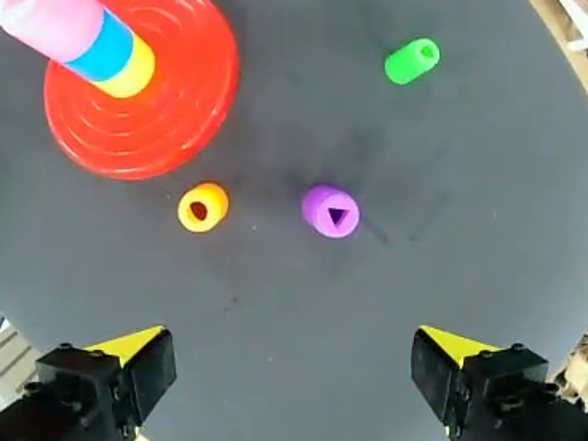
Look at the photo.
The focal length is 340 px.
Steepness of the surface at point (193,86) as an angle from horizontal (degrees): 4
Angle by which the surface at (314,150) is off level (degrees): 0
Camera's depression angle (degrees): 79
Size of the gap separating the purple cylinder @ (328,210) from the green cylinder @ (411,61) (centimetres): 10.9
